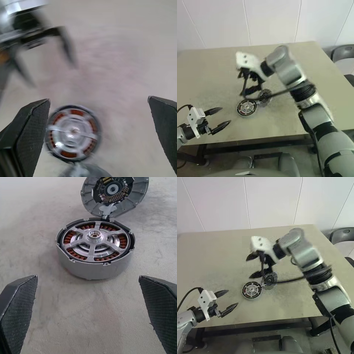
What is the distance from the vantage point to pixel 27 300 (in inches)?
3.36

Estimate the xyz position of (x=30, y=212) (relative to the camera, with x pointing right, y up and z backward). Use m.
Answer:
(-0.108, 0.100, -0.274)

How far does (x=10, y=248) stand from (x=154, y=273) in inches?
7.32

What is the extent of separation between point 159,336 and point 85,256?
0.099 metres

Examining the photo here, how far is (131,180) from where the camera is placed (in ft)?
0.657

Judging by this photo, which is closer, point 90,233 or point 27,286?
point 27,286

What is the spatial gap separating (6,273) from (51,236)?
8.3 cm

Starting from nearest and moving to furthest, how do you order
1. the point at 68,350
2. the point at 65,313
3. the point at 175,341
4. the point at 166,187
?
1. the point at 175,341
2. the point at 68,350
3. the point at 65,313
4. the point at 166,187

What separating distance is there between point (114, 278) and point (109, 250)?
3.1 cm

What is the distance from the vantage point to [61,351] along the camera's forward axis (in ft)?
0.378

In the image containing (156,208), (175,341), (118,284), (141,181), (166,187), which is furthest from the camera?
(166,187)

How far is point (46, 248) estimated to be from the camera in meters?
0.202

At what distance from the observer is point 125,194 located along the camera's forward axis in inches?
8.04

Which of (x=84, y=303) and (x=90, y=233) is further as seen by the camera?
(x=90, y=233)

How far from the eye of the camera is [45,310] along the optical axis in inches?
5.45

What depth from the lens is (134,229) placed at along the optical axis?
0.234 metres

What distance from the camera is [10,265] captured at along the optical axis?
17.9 centimetres

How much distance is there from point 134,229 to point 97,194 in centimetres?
7.4

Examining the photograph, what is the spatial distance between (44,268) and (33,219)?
0.123 metres

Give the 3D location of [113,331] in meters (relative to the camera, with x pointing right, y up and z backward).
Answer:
(0.021, -0.055, -0.128)

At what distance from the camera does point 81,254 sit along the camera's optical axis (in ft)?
0.530

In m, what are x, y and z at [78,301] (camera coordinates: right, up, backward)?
(-0.010, -0.035, -0.147)

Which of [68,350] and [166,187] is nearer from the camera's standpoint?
[68,350]
